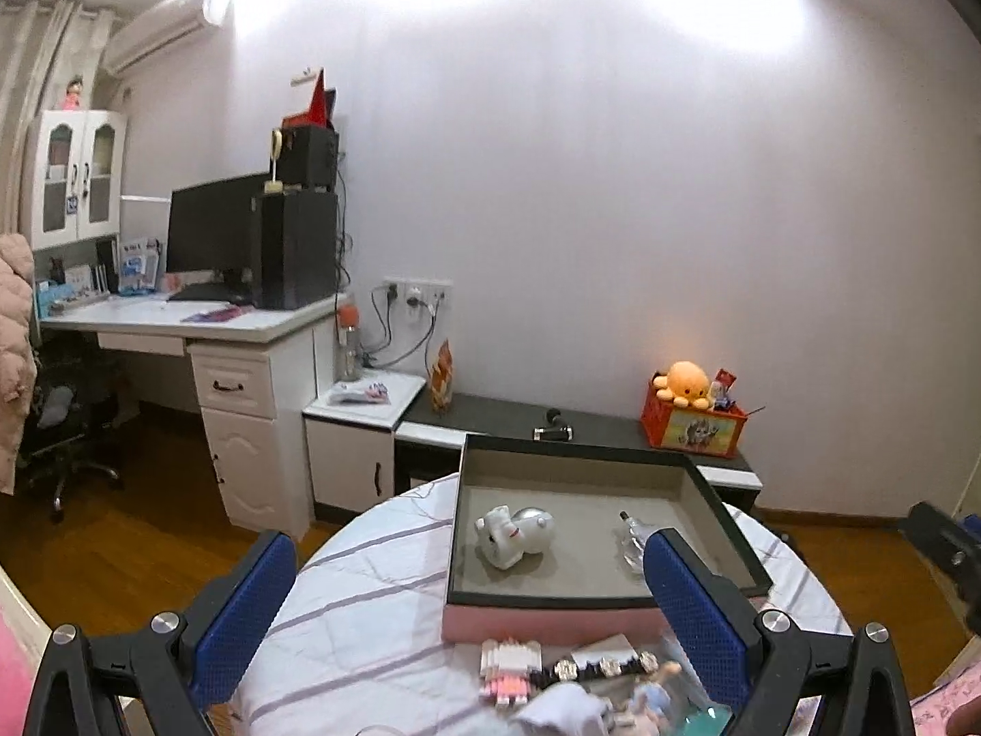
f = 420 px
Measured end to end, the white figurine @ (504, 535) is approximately 0.069 m.
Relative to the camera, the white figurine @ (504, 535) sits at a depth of 0.342 m.
